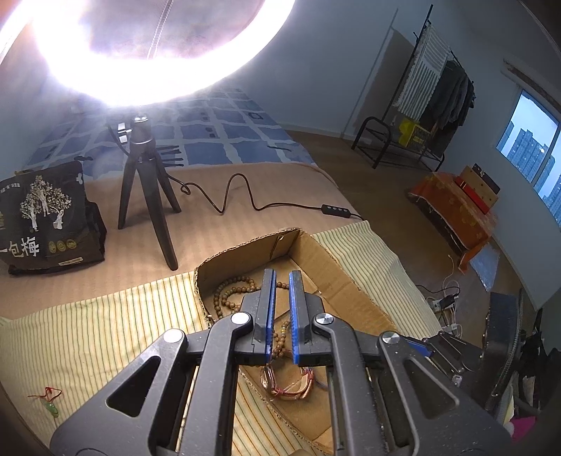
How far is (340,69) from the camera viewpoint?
1.444m

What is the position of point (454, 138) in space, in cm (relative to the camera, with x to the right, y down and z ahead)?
(230.4, -110.5, 202.2)

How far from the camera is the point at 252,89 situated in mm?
1361

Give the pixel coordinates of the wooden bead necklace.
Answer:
[231, 290]

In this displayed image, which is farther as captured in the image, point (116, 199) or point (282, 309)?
point (116, 199)

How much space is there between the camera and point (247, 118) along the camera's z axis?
816 mm

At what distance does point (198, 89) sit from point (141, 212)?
246mm

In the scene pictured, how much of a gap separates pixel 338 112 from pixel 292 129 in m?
0.494

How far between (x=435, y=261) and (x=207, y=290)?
1283 millimetres

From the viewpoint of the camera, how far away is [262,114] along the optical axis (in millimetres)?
907

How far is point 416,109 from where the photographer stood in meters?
1.524

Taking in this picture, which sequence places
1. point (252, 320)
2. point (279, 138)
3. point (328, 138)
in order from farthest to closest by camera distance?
point (328, 138) > point (279, 138) > point (252, 320)

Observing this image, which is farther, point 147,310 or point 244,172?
point 244,172

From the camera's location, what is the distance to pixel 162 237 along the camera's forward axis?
0.840 feet

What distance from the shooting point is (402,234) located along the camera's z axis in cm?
112.6

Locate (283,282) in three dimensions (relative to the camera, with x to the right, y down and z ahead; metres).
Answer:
(0.004, 0.088, 0.302)

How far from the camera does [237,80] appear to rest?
1268 millimetres

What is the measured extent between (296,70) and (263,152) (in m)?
1.216
